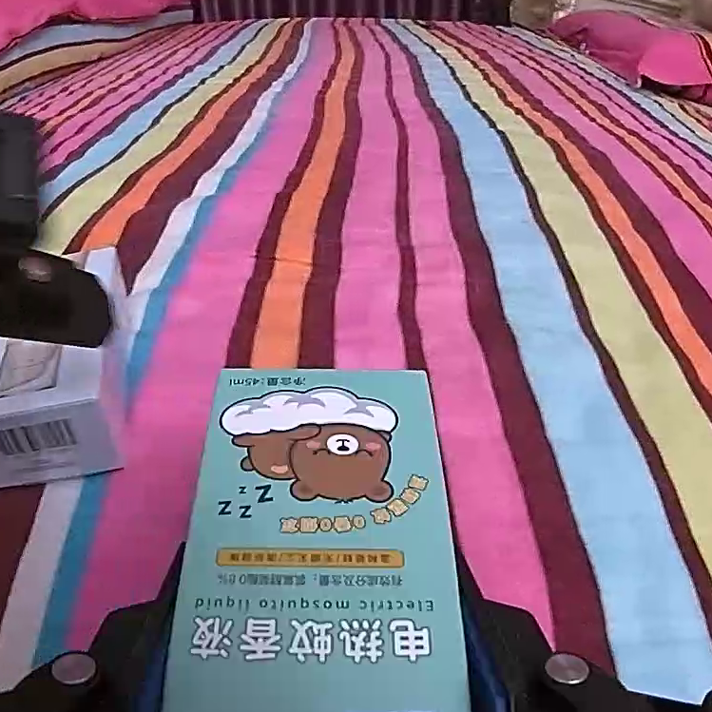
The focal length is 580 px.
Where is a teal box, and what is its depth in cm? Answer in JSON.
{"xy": [323, 582], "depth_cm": 9.1}
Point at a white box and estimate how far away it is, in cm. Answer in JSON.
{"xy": [48, 401], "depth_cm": 14.7}
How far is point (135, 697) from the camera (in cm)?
7.1
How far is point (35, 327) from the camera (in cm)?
11.9
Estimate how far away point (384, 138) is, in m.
0.375
